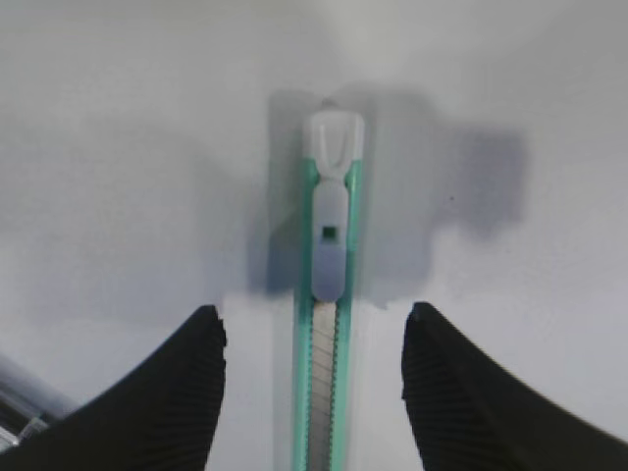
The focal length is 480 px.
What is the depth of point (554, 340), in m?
0.146
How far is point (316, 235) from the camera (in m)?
0.124
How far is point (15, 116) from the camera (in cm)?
12.4
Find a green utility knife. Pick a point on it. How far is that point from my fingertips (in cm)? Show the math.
Where the fingertips would meet: at (311, 318), depth ≈ 12.1 cm
Green utility knife: at (335, 131), depth ≈ 11.8 cm
Ahead = object depth - fingertip depth = 11.8 - 12.1 = -0.3 cm
Right of the fingertips ≈ 0.6 cm
Down from the fingertips ≈ -4.6 cm
Straight-line distance = √(ahead² + right² + down²) = √((-0.3)² + 0.6² + (-4.6)²) = 4.6 cm
